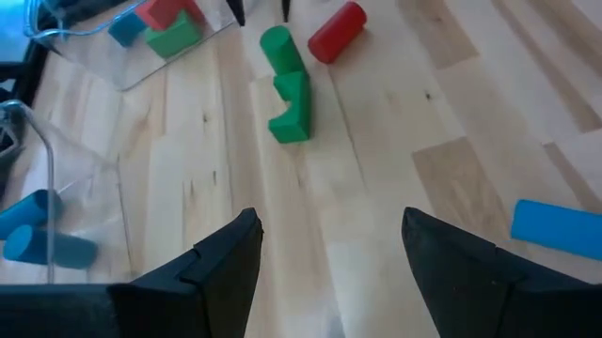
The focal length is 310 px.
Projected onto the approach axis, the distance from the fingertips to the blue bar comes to 6.9 centimetres.
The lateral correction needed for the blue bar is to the right.
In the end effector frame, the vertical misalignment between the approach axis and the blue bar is 4.1 centimetres down.
